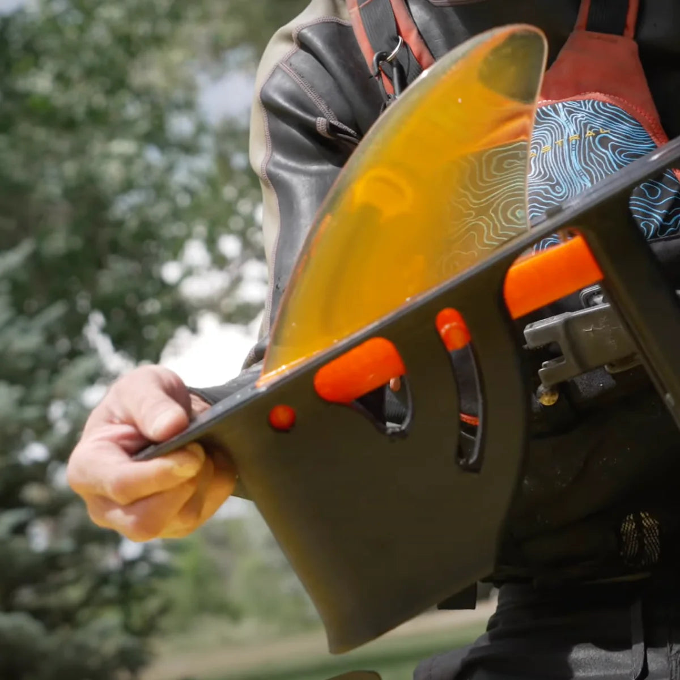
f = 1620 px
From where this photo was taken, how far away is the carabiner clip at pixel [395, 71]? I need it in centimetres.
Approximately 128.9cm.

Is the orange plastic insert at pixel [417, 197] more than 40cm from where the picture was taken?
yes

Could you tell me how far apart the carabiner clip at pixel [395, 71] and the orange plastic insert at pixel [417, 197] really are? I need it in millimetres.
Roughly 385mm in a straight line.

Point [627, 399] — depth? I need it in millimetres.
Its depth is about 1157mm.

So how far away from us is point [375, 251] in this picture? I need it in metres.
It's about 0.937m away.

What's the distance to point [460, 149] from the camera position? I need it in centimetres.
Maybe 92.8cm.

